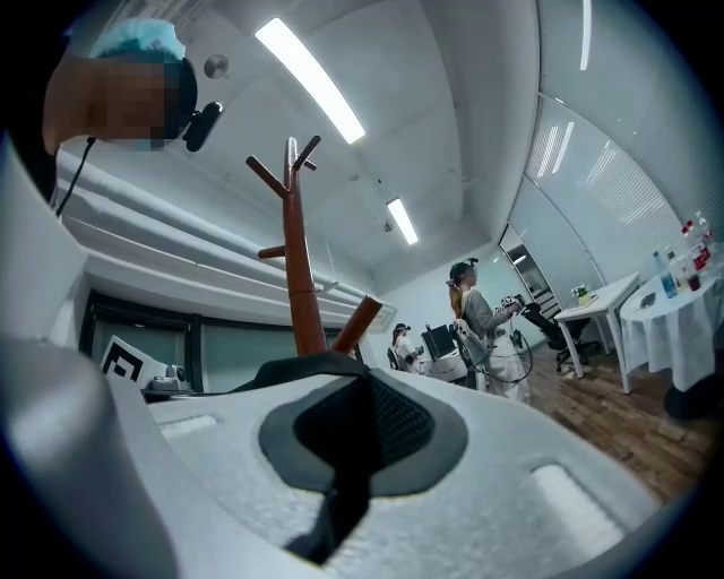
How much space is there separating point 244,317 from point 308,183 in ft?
6.193

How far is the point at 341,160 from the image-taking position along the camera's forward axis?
1967mm

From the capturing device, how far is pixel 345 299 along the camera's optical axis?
7.718 ft

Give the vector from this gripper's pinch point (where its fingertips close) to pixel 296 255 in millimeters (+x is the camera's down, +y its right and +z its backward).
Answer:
(-93, -81, -105)

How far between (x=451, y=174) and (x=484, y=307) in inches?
111.49

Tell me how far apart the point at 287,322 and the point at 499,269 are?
421.7 cm

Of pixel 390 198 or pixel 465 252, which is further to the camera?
pixel 465 252

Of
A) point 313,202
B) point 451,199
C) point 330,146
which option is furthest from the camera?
point 451,199

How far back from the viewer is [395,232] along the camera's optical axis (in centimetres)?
367.3

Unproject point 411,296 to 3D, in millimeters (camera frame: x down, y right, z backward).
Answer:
(274, 1134, -4092)

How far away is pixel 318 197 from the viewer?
2.347 metres

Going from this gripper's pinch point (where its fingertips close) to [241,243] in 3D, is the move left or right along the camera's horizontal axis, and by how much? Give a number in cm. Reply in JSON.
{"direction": "left", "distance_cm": 87.5}

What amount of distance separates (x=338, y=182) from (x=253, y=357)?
8.205ft

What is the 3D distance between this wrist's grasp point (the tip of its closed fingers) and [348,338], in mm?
36

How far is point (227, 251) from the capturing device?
3.571ft

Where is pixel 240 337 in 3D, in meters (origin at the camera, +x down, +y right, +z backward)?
(0.544, -1.301, -1.520)

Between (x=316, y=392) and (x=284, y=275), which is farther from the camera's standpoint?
(x=284, y=275)

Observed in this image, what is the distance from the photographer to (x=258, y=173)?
22.9 centimetres

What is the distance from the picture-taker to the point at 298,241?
8.74 inches

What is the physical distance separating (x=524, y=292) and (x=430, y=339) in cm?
237.9

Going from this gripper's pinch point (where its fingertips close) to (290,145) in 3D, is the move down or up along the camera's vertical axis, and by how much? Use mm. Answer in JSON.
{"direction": "up", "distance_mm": 438}

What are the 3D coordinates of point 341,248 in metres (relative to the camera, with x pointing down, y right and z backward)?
(-0.788, -0.499, -3.522)

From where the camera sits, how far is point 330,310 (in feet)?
7.950

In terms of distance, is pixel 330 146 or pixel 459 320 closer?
pixel 459 320

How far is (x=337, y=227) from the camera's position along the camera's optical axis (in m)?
3.015

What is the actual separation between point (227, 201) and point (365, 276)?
11.122ft

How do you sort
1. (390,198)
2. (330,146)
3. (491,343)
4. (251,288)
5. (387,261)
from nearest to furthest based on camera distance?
(491,343) < (251,288) < (330,146) < (390,198) < (387,261)
